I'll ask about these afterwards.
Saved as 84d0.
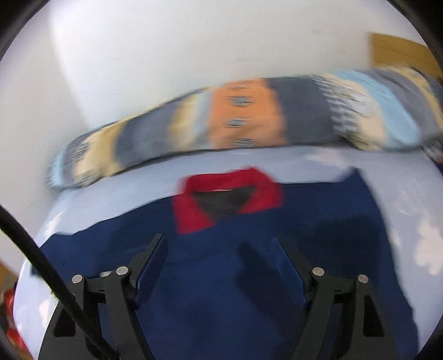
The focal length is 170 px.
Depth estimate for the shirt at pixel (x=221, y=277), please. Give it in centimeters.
18.1
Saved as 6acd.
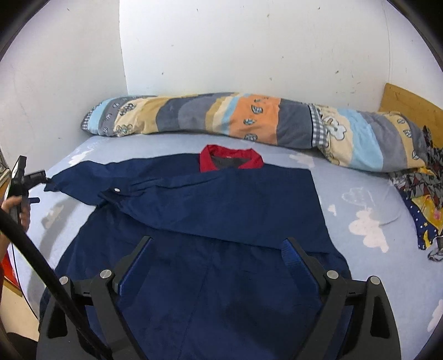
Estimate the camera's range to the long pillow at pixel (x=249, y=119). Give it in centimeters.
53.3
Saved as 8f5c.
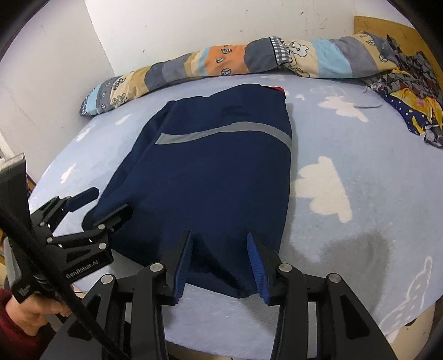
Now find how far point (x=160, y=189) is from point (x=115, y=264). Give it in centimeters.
12.9
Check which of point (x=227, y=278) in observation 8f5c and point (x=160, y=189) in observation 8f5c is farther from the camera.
point (x=160, y=189) in observation 8f5c
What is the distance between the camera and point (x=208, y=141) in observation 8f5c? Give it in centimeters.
20.7
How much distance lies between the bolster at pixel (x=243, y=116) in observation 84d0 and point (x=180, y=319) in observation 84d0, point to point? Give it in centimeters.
38.1
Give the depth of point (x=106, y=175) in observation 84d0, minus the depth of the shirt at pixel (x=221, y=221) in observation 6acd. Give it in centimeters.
21.5
